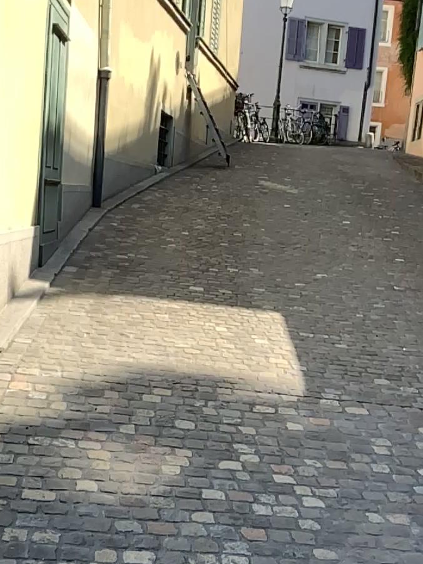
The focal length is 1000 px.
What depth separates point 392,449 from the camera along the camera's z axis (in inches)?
174

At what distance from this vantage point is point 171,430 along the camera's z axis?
4338 millimetres

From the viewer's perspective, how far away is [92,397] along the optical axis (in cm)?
462

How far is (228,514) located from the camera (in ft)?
11.7

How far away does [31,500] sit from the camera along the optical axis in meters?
3.49

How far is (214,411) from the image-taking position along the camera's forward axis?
4.64 metres

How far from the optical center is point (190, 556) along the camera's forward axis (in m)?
3.20
